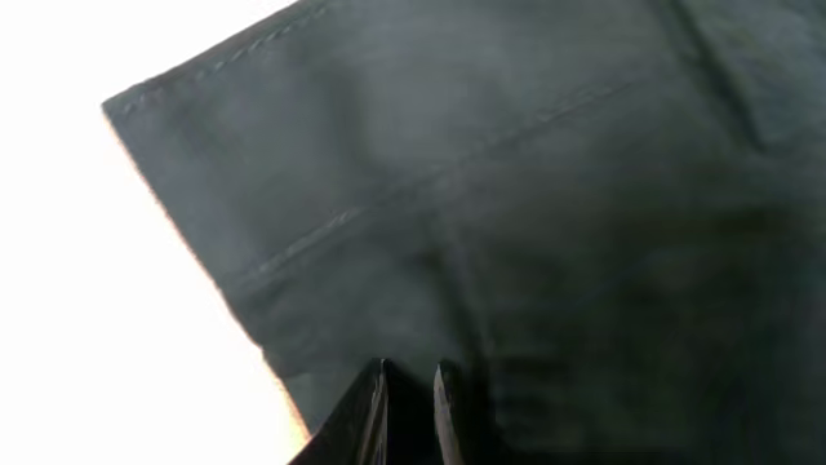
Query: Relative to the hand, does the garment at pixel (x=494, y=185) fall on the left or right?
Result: right
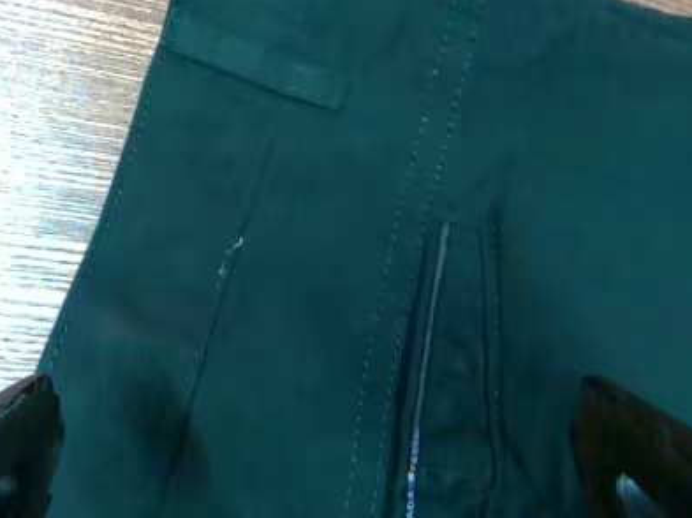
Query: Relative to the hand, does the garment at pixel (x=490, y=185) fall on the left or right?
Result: right
